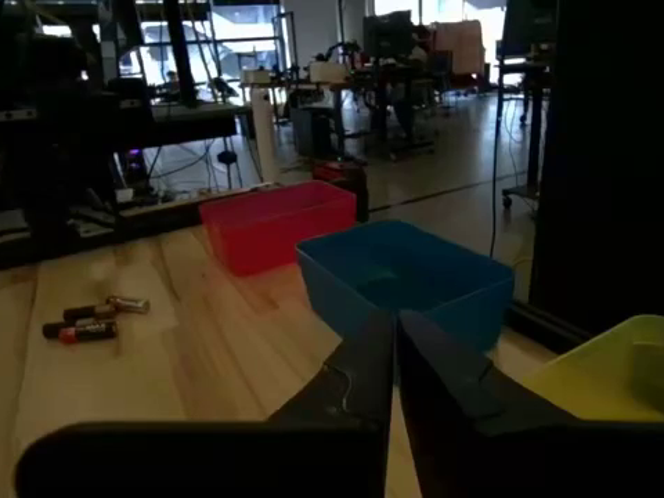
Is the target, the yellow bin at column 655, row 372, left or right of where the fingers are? From what I can see, right.
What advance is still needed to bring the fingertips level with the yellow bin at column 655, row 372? 15.3 centimetres forward.
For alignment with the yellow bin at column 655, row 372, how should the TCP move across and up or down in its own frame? You'd move 19.1 centimetres right and 12.4 centimetres down.
